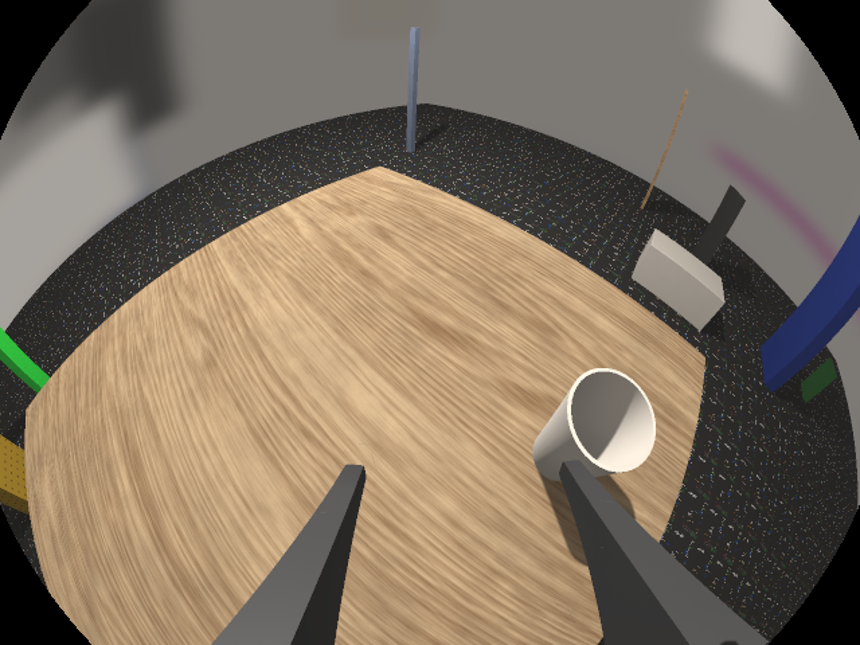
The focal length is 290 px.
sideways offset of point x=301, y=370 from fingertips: 15.1 cm to the left
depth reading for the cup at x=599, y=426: 22.0 cm
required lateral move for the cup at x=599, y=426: right
